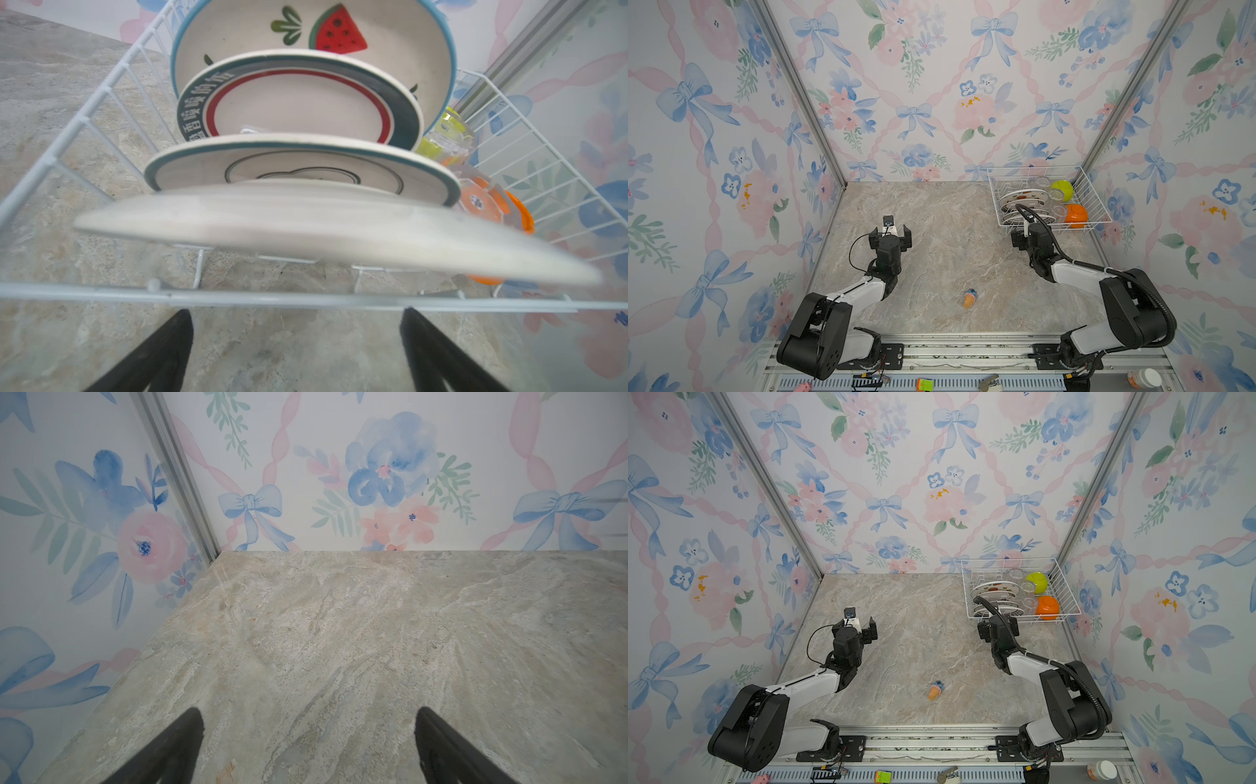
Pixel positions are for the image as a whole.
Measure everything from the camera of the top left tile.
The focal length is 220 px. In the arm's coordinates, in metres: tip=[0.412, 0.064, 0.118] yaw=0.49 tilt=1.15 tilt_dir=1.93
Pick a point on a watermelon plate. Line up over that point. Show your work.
Watermelon plate: pixel (306, 27)
Going straight down, the gripper lands at: (257, 349)
Gap right in the image ~ -0.009 m (as if seen from straight overhead; perspective puts the point's pixel right of the landing spot)
Gap up in the image ~ 0.138 m
Image right, in the arm's axes = (cos(yaw), sin(yaw)) = (cos(0.49), sin(0.49)) = (0.882, 0.471)
Image up, in the arm's axes = (-sin(yaw), cos(yaw)) = (-0.471, 0.882)
Move = gap right * image right + gap up * image up = -0.009 * (0.882, 0.471) + 0.138 * (-0.471, 0.882) = (-0.073, 0.117) m
New position = tip + move = (0.412, 0.064) + (-0.073, 0.117) = (0.339, 0.181) m
Length of the move = sqrt((-0.073)**2 + 0.117**2) = 0.138 m
Lined up before the move (within 0.02 m)? 0.138 >= 0.02, so no
